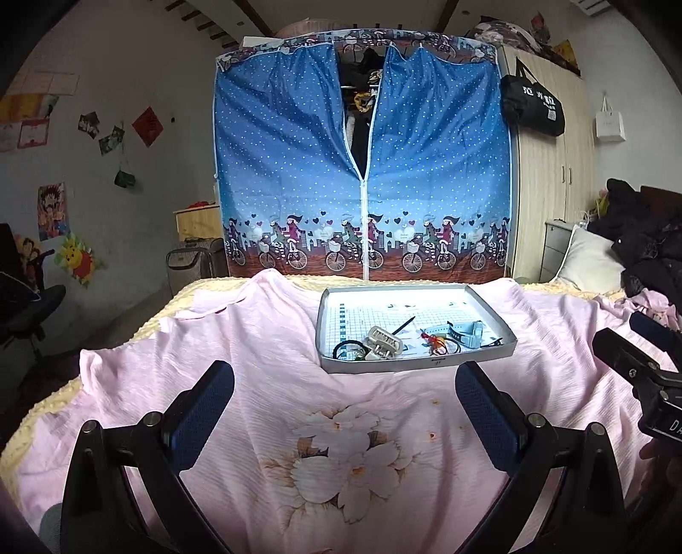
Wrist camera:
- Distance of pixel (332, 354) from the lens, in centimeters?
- 41.1 cm
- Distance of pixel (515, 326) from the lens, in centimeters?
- 45.6 cm
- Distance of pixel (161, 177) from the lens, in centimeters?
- 187.8 cm
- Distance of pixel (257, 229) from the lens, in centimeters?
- 124.4 cm
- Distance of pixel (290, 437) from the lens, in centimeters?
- 22.8 cm
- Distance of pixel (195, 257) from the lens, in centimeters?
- 125.8 cm
